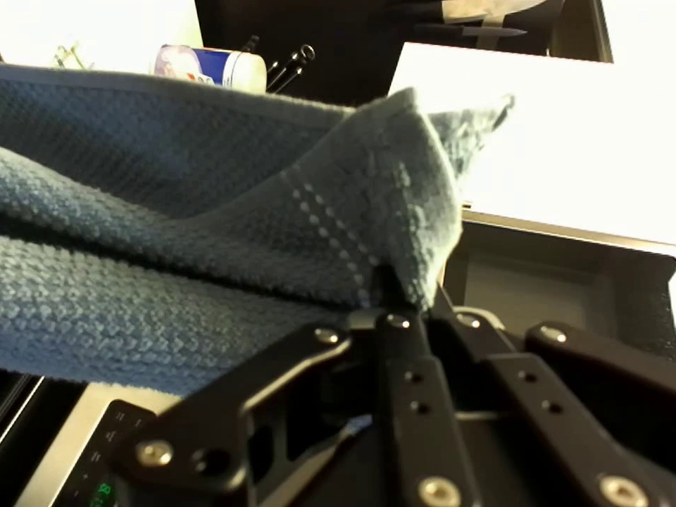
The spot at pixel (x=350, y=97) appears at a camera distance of 130.0 cm.
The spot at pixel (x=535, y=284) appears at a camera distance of 62.4 cm.
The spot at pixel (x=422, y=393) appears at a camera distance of 9.4 cm.
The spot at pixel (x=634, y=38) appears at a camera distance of 107.6 cm.
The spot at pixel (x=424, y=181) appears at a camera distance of 13.3 cm.
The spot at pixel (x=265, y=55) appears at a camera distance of 125.5 cm.
